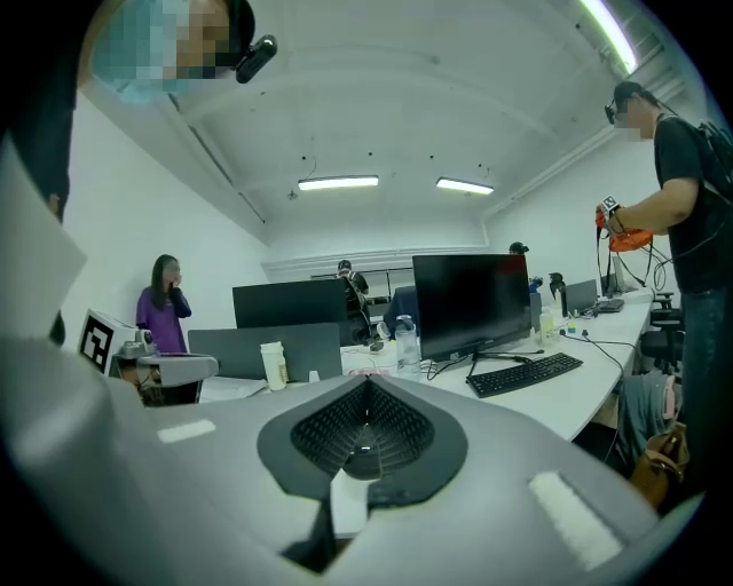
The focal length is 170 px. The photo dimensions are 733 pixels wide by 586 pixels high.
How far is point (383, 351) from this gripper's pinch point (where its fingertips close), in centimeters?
101.7

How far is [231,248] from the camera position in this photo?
92.09 inches

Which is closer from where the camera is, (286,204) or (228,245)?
(228,245)

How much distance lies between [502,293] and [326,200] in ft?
12.286

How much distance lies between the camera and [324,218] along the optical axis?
12.100ft

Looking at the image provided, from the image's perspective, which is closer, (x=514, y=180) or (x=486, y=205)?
(x=514, y=180)

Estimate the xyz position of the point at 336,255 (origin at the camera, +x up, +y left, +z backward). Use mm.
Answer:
(714, 674, -3441)

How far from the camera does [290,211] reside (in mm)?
3623

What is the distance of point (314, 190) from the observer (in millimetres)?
3112

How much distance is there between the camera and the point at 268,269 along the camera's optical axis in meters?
3.424

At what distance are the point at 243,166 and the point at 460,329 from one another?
145.61 inches

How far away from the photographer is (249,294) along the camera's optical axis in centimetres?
81.1

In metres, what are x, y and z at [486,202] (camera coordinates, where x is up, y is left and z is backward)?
(2.161, -2.839, -3.463)

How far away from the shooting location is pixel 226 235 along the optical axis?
7.229ft

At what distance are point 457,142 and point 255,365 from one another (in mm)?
3607

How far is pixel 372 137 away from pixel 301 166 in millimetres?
1277

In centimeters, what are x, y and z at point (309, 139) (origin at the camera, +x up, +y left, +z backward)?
(223.6, 87.5, -198.5)

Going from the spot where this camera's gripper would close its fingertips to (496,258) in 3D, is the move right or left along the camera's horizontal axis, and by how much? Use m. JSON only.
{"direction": "right", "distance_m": 0.543}

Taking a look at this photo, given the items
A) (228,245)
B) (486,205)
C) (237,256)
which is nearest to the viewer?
(228,245)

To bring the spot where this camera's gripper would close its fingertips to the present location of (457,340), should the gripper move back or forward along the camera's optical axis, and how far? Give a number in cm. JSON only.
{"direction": "forward", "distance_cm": 48.1}

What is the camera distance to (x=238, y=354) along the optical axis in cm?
65.6

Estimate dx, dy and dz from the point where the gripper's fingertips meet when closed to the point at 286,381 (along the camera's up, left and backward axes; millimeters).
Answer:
(-313, 324, -504)

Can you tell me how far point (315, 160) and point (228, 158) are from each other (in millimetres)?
1464

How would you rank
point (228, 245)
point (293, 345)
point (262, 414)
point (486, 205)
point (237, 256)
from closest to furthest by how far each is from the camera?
point (262, 414)
point (293, 345)
point (228, 245)
point (237, 256)
point (486, 205)

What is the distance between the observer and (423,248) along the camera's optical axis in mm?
3580

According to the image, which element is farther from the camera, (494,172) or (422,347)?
(494,172)

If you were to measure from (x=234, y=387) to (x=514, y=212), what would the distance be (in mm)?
4547
